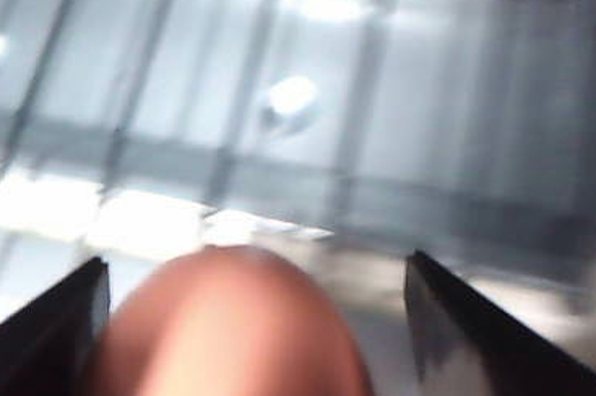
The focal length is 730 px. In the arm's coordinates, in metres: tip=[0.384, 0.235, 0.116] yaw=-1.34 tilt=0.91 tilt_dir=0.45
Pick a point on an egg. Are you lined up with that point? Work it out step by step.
Egg: at (229, 382)
Spot straight below the gripper: (262, 279)
Error right in the picture ≈ 0.003 m
Error up in the picture ≈ -0.020 m
Picture right, in the arm's axes = (cos(yaw), sin(yaw)) = (cos(-1.34), sin(-1.34)) = (0.229, -0.973)
Picture up, in the arm's axes = (-sin(yaw), cos(yaw)) = (0.973, 0.229)
Move = error right * picture right + error up * picture up = 0.003 * (0.229, -0.973) + (-0.020) * (0.973, 0.229) = (-0.019, -0.007) m
Goal = tip + move = (0.384, 0.235) + (-0.019, -0.007) = (0.365, 0.228) m
Length of the move = sqrt((-0.019)^2 + (-0.007)^2) = 0.02025 m
Lined up (within 0.02 m)? 0.02025 >= 0.02, so no
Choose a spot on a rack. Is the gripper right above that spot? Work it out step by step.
Rack: at (51, 75)
Spot straight below the gripper: (262, 279)
Error right in the picture ≈ -0.089 m
Error up in the picture ≈ 0.092 m
Picture right, in the arm's axes = (cos(yaw), sin(yaw)) = (cos(-1.34), sin(-1.34)) = (0.229, -0.973)
Picture up, in the arm's axes = (-sin(yaw), cos(yaw)) = (0.973, 0.229)
Move = error right * picture right + error up * picture up = -0.089 * (0.229, -0.973) + 0.092 * (0.973, 0.229) = (0.069, 0.108) m
Goal = tip + move = (0.384, 0.235) + (0.069, 0.108) = (0.453, 0.343) m
Length of the move = sqrt(0.069^2 + 0.108^2) = 0.128 m
Lined up (within 0.02 m)? 0.128 >= 0.02, so no
